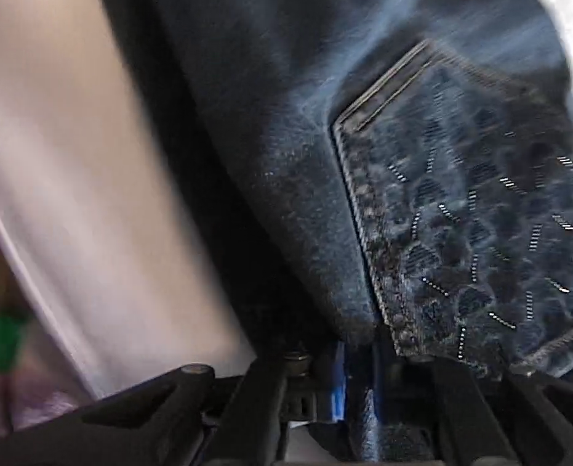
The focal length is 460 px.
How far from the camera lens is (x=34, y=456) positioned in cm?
5.4

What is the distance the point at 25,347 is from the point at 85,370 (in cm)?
2.7

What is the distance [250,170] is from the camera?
0.18m

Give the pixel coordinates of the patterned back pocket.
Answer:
(479, 231)

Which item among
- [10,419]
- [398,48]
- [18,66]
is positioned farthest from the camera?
[398,48]

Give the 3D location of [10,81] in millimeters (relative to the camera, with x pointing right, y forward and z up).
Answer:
(-124, 168, 64)

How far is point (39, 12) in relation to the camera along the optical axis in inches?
6.88

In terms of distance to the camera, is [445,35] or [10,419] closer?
[10,419]

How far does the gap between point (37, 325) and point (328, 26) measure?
0.579 feet

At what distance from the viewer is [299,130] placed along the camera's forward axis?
0.18 meters

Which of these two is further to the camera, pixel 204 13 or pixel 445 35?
pixel 445 35

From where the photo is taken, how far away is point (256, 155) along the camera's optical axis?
17.7 cm

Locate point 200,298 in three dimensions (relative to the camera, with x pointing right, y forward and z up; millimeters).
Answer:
(-37, 193, -28)

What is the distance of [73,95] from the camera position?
0.18m

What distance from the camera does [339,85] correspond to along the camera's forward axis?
193 millimetres

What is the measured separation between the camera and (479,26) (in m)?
0.23

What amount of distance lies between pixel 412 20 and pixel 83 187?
179 millimetres

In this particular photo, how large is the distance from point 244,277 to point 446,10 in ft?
0.59
